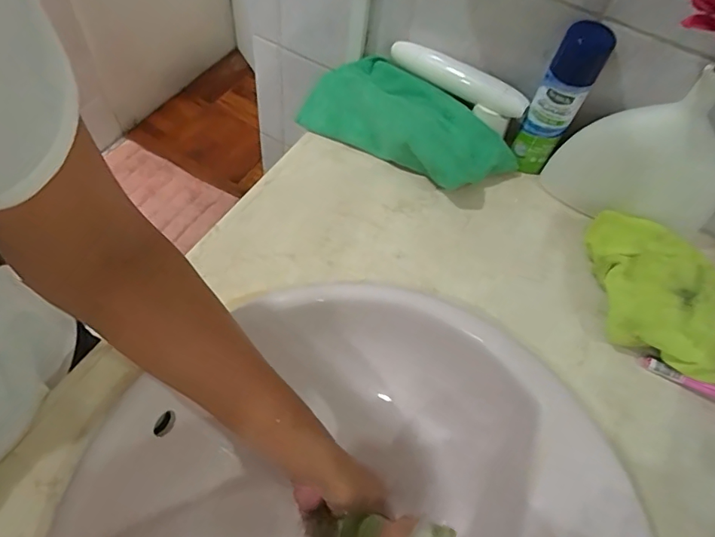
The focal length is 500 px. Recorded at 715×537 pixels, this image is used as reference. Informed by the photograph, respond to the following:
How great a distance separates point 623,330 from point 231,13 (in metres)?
1.91

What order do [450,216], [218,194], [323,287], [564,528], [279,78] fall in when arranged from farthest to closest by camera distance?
1. [218,194]
2. [279,78]
3. [450,216]
4. [323,287]
5. [564,528]

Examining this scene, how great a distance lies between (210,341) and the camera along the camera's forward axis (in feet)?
1.14

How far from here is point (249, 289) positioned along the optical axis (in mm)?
491

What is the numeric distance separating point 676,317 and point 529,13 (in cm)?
35.5

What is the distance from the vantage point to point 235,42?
6.787 ft

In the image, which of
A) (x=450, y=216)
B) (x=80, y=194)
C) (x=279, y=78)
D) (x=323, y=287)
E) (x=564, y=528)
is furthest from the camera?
(x=279, y=78)

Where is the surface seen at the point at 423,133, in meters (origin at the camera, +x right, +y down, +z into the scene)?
(0.078, -0.159, 0.588)

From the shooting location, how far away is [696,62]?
48.8 centimetres

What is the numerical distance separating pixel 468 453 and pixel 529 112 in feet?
1.26

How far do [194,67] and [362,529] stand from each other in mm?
1914

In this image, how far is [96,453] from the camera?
0.40 m

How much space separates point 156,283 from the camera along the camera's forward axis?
12.67 inches

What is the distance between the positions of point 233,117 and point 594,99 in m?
1.56

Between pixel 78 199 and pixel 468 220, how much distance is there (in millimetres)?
424

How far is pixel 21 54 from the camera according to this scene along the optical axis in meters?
0.20

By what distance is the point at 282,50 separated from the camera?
0.77 meters

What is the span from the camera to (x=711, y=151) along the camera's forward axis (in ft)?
1.73

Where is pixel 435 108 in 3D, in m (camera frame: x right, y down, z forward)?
(0.096, -0.198, 0.617)

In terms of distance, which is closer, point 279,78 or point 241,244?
point 241,244

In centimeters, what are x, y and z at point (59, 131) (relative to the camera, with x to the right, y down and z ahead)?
(-13.7, -6.3, 22.4)

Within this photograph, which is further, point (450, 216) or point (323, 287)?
point (450, 216)
